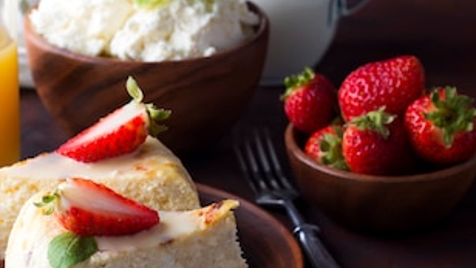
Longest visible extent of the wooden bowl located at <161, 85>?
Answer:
Looks like 10.9 cm.
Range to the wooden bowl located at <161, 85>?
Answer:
I'd estimate 91.1 cm.
